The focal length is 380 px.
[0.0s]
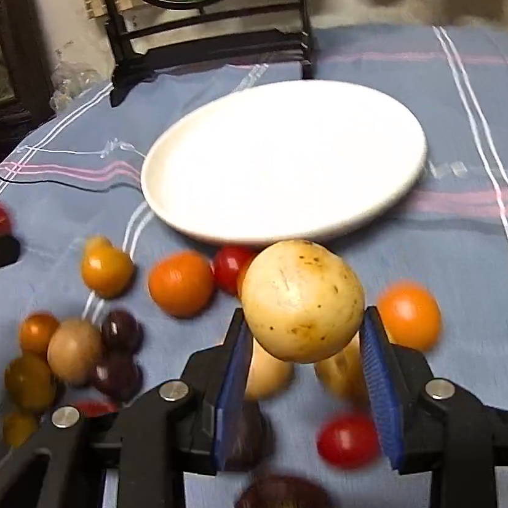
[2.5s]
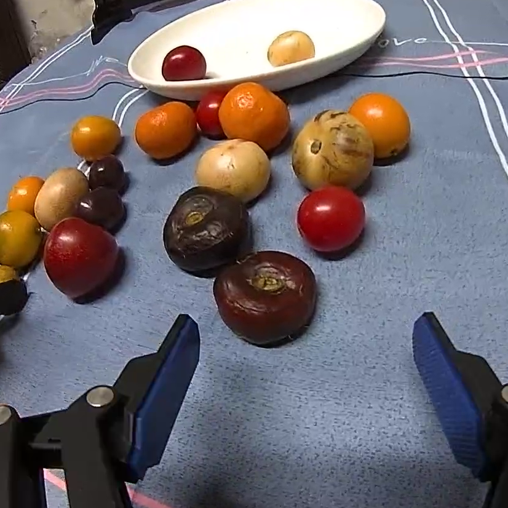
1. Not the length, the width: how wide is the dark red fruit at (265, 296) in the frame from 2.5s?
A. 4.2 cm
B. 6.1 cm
A
